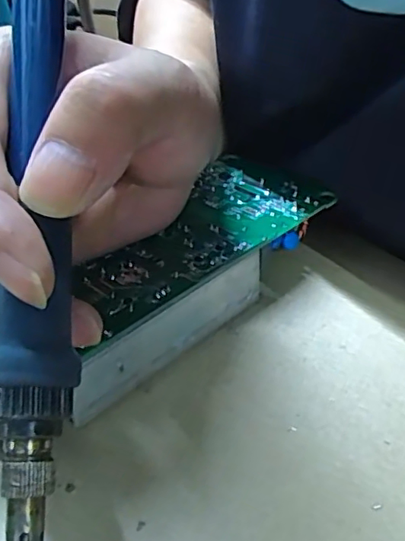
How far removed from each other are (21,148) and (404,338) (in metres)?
0.147

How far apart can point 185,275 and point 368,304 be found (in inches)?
2.99

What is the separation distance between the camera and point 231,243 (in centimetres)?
21.5

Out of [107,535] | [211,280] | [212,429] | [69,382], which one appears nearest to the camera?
[69,382]

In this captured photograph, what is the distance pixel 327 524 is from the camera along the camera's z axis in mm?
153

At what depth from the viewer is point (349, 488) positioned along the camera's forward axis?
162 mm

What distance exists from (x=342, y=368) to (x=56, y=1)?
0.144m

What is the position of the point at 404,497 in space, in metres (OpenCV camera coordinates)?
(0.057, 0.065, 0.159)

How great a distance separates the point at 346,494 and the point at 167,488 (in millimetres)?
52

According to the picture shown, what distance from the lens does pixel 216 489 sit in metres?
0.161

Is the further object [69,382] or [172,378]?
[172,378]

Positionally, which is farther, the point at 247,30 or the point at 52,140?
the point at 247,30

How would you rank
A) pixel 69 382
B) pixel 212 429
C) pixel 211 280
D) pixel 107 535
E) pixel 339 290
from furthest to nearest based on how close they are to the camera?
pixel 339 290 → pixel 211 280 → pixel 212 429 → pixel 107 535 → pixel 69 382

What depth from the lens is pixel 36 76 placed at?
146mm

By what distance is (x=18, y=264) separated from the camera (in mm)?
117

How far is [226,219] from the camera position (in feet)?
0.761

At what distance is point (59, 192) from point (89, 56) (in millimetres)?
54

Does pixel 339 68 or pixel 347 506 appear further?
pixel 339 68

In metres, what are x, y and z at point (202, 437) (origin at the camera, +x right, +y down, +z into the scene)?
(0.000, 0.053, 0.177)

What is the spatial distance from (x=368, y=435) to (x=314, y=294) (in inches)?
2.77

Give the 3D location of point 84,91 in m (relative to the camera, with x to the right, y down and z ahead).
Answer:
(-0.026, -0.039, 0.128)

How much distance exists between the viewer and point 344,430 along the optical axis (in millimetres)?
179

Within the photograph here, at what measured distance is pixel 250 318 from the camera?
0.738 ft
